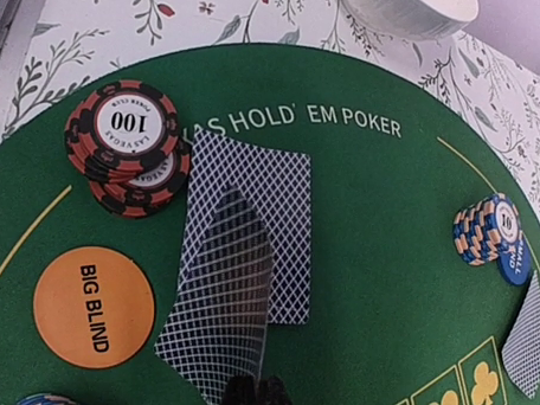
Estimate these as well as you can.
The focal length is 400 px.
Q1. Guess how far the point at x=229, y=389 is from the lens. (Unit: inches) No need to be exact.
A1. 3

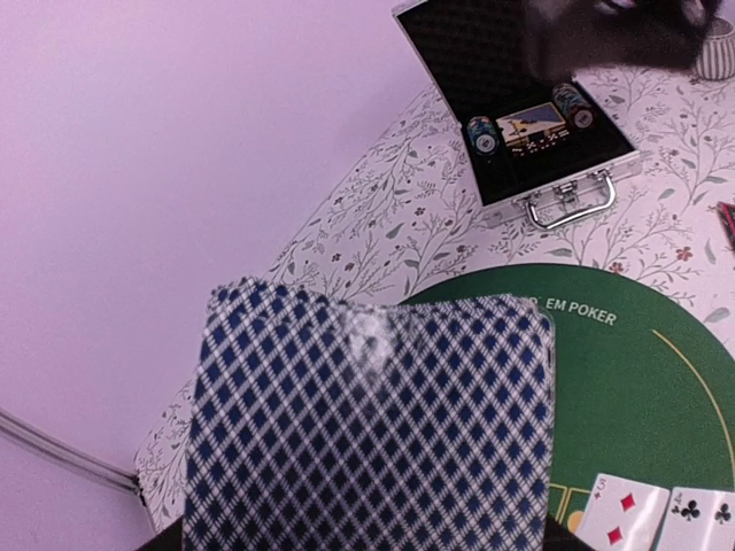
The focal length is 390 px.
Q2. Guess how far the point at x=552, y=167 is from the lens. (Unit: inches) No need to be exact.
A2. 17

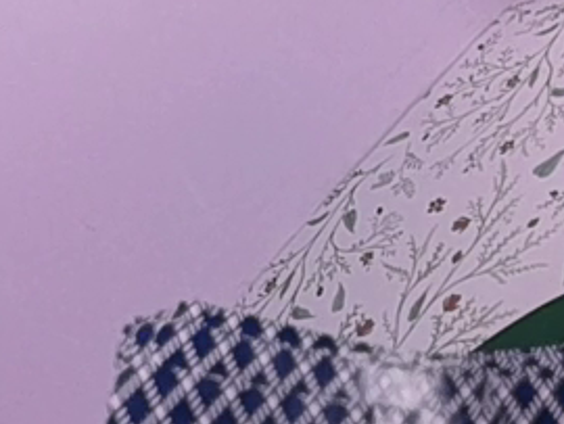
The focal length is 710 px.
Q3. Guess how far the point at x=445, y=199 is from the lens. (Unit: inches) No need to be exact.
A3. 22

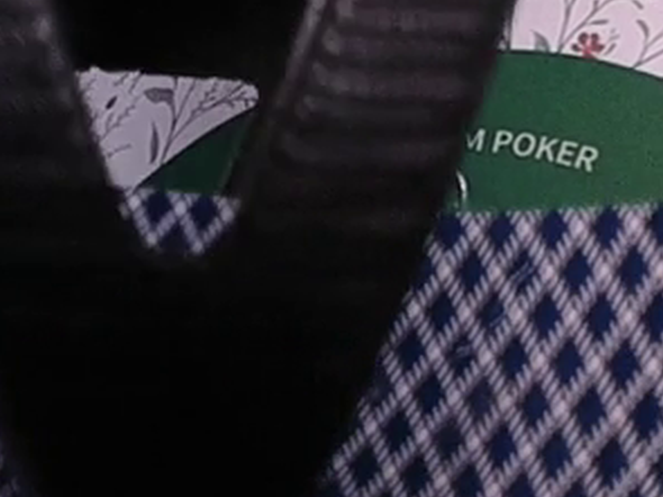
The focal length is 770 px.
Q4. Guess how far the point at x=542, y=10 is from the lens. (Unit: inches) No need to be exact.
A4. 14

